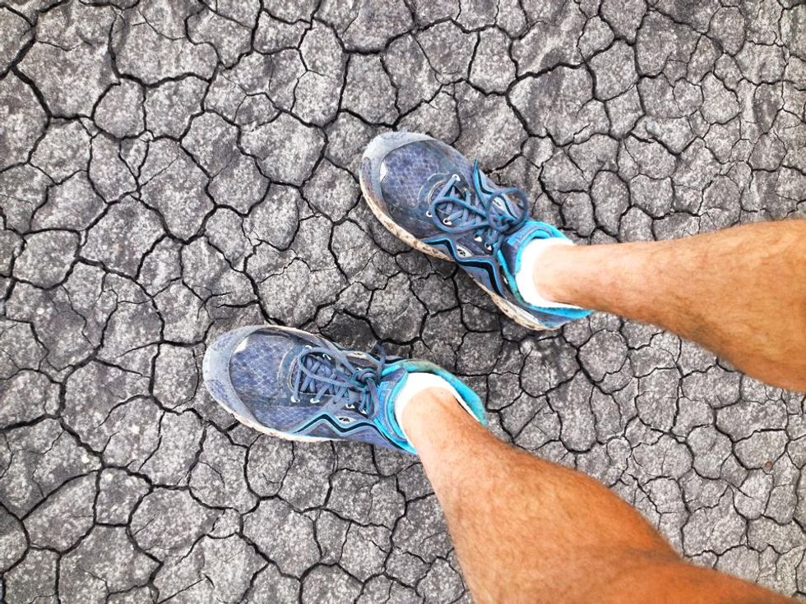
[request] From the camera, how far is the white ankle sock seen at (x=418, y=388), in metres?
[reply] approx. 0.816m
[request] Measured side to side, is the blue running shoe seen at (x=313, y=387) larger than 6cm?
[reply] yes
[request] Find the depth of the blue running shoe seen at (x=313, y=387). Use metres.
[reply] approx. 0.849m
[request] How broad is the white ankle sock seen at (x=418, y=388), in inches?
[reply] approx. 2.7in
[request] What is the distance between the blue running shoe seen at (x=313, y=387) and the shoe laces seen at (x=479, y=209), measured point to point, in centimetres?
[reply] approx. 24.7cm
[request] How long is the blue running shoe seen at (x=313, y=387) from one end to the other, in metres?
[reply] approx. 0.285m
